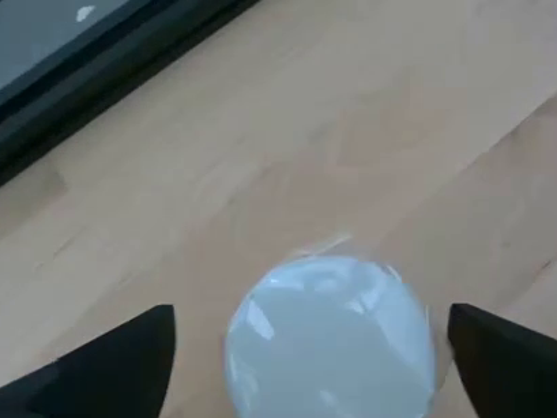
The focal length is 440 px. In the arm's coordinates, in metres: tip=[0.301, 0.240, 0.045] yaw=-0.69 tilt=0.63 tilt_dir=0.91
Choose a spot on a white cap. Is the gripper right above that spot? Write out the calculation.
White cap: pixel (328, 361)
Where the gripper would land: (315, 325)
Offset right in the picture ≈ 0.002 m
Offset up in the picture ≈ -0.009 m
Picture right, in the arm's axes = (cos(yaw), sin(yaw)) = (cos(-0.69), sin(-0.69)) = (0.771, -0.637)
Picture up, in the arm's axes = (-sin(yaw), cos(yaw)) = (0.637, 0.771)
Move = offset right × picture right + offset up × picture up = 0.002 × (0.771, -0.637) + (-0.009) × (0.637, 0.771) = (-0.004, -0.008) m
Target = tip + move = (0.301, 0.240) + (-0.004, -0.008) = (0.297, 0.232) m
Distance to move = √((-0.004)² + (-0.008)²) = 0.009 m
Lined up (within 0.02 m)? 0.009 < 0.02, so yes
